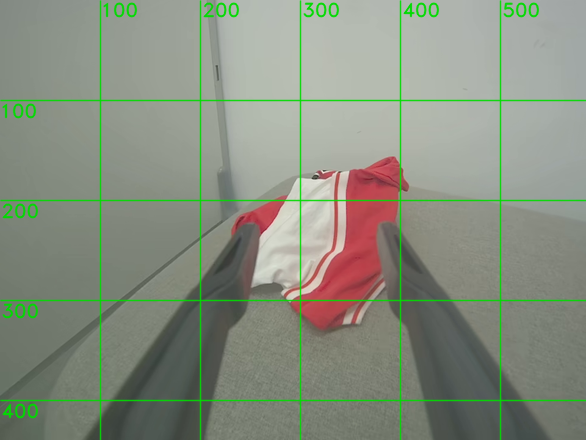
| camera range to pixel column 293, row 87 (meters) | 0.727 |
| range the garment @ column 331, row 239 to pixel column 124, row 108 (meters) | 0.527 |
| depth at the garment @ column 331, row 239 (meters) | 0.308 |
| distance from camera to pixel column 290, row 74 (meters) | 0.717 |
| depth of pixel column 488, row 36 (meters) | 0.495 |
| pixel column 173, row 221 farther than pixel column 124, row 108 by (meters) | 0.189 |
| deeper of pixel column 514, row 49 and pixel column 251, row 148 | pixel column 251, row 148 |
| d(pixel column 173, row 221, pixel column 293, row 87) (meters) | 0.452 |
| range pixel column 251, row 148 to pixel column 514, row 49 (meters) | 0.660 |
